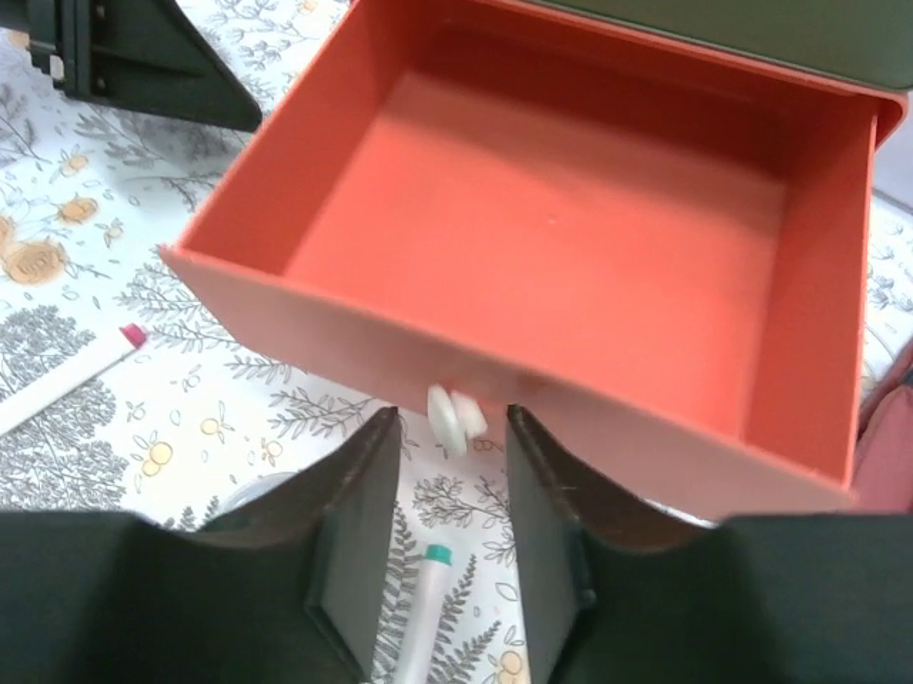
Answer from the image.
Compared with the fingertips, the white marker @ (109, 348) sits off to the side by 174 mm left.
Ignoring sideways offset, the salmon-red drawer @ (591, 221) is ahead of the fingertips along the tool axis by 107 mm.
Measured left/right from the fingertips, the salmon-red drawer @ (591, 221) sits 56 mm right.
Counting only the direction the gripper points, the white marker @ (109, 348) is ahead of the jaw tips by 98 mm.
